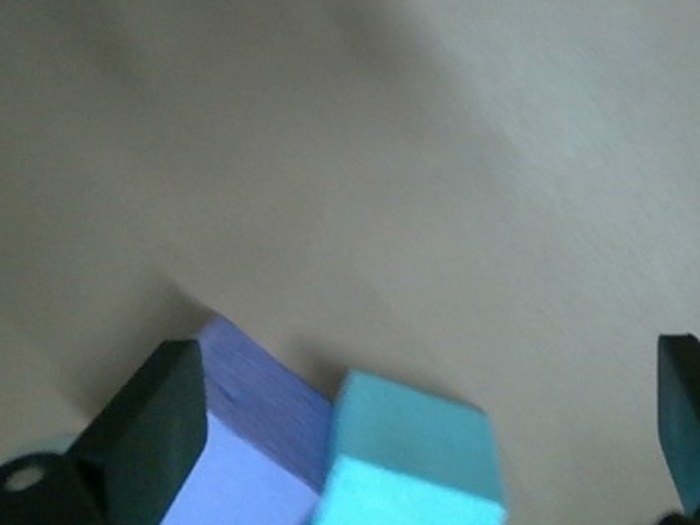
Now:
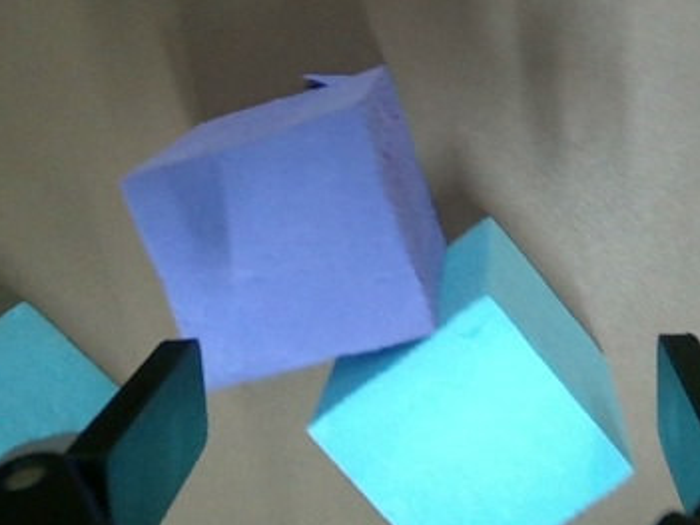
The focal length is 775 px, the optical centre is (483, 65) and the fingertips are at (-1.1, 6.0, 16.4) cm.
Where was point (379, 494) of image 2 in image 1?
out of view
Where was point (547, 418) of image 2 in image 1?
[428, 513]
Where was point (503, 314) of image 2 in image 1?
[360, 461]
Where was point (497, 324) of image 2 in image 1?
[359, 470]
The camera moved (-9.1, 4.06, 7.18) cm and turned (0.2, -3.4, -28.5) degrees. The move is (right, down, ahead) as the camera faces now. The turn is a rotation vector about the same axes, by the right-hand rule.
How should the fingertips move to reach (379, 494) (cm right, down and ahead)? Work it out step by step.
Same point in image 1: out of view, so can't triangulate
Estimated depth: about 19.8 cm
Right of the camera = (x - centre x) * depth / focal length = (379 - 483) * 19.8 / 775 = -2.7 cm
Down from the camera = (y - centre y) * depth / focal length = (494 - 65) * 19.8 / 775 = 11.0 cm
From the fingertips = (right, down, depth) - fingertips = (-2.7, 11.0, 19.8) - (-1.1, 6.0, 16.4) = (-1.6, 5.0, 3.4) cm
Would closing now pinch that exact spot? no
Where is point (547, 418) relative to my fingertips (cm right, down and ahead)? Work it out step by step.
Same point in image 1: (428, 513)
Lens distortion: small
Corrected for the turn = (428, 513) rotated by (-0.2, 3.4, 28.5) degrees = (266, 443)
Parallax in x = 266 - 547 = -281 px
Pixels from centre = 266 - 483 = -217 px
Depth = (focal length * move right - pixels from centre * move ahead) / parallax = (775 * (-9.1) - (-217) * 7.18) / (-281) = (-7052.5 - (-1558.06)) / (-281) = -5494.44 / (-281) = 19.6 cm
Right of the camera = (x - centre x) * depth / focal length = (547 - 483) * 19.6 / 775 = 1.6 cm
Down from the camera = (y - centre y) * depth / focal length = (418 - 65) * 19.6 / 775 = 8.9 cm
From the fingertips = (right, down, depth) - fingertips = (1.6, 8.9, 19.6) - (-1.1, 6.0, 16.4) = (2.7, 2.9, 3.2) cm
Would closing now pinch that exact spot? no
